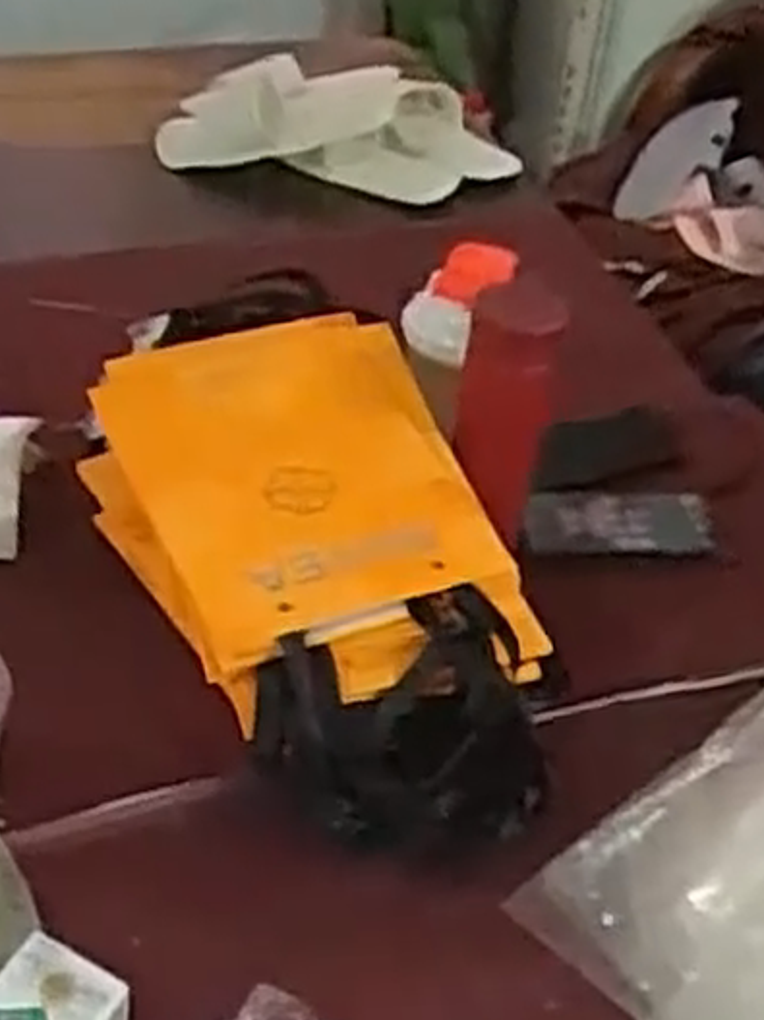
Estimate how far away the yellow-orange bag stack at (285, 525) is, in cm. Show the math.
Edges: (106, 364), (538, 679)
Physical size ≈ 37.9 cm
Size in pixels = √((538 − 106)² + (679 − 364)²) = 535 px
Focal length ≈ 1480 px
Depth = focal length × physical size ÷ size in pixels = 1480 × 37.9 ÷ 535 = 104.8 cm
